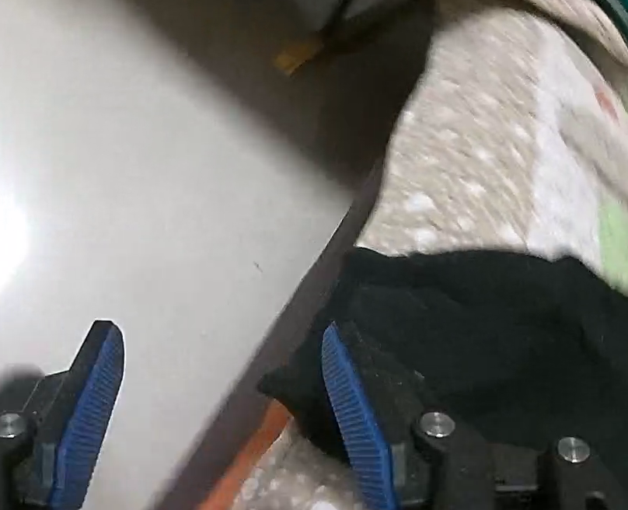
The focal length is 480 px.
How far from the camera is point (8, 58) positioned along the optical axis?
0.46 metres

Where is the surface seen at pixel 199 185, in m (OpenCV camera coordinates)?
(-0.136, -0.083, 0.555)

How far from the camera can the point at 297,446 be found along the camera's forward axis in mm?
205

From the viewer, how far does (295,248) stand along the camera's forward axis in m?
0.60

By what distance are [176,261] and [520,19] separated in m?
0.45

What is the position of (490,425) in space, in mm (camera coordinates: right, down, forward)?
(86, 81, 206)

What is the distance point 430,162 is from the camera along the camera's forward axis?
1.023ft

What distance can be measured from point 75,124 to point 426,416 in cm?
53.8

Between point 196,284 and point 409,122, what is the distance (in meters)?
0.29

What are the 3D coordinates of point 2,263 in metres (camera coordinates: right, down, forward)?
(-0.314, 0.016, 0.413)

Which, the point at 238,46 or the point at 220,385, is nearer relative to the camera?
the point at 220,385

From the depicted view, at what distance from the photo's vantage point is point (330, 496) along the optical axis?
19.2 centimetres

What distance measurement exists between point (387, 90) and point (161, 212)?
48.0 cm

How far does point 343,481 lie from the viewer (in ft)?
0.64

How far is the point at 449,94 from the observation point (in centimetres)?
35.7

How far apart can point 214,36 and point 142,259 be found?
0.36 m

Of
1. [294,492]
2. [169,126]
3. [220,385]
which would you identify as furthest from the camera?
[169,126]

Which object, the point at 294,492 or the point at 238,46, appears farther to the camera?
the point at 238,46

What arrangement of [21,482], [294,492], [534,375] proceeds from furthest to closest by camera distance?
[534,375] → [294,492] → [21,482]

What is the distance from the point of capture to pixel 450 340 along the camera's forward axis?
224 mm

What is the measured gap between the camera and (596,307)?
26.3cm

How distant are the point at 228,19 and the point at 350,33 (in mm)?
206
